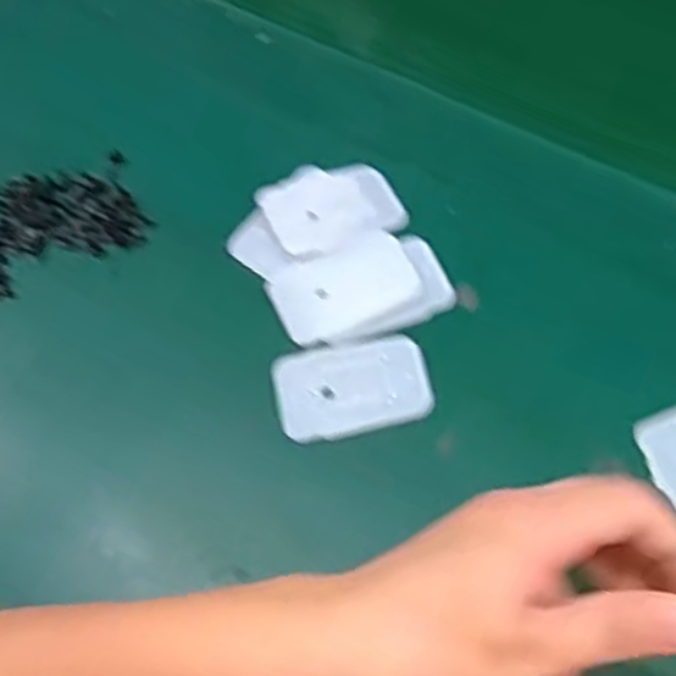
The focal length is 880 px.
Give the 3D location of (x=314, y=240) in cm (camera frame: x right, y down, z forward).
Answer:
(-1.2, -4.8, 44.2)

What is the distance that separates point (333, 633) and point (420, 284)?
21.7cm

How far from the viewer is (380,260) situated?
0.437 metres

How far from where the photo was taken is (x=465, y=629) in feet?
0.796

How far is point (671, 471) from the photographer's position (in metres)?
0.379

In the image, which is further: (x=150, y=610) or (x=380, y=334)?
(x=380, y=334)

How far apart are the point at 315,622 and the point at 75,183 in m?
0.317

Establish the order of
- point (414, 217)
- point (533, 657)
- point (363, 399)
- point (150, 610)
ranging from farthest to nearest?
point (414, 217)
point (363, 399)
point (150, 610)
point (533, 657)

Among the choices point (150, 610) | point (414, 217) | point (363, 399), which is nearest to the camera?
point (150, 610)

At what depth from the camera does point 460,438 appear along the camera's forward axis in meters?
0.398

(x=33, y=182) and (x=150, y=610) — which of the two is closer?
(x=150, y=610)

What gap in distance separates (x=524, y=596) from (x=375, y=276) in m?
0.218

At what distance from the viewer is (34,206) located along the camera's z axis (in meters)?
0.471

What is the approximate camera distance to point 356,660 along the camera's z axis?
0.246m

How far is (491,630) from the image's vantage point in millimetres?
241

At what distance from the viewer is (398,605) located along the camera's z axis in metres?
0.250

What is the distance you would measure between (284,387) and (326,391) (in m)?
0.019

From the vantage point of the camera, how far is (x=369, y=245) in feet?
1.449

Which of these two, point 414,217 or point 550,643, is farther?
point 414,217

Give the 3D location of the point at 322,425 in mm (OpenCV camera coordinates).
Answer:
(-7, 40, 400)

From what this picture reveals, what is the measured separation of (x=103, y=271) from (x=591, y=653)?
313mm

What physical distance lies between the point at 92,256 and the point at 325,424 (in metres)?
0.157

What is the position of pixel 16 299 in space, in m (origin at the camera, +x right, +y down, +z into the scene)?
(-0.163, -0.019, 0.452)
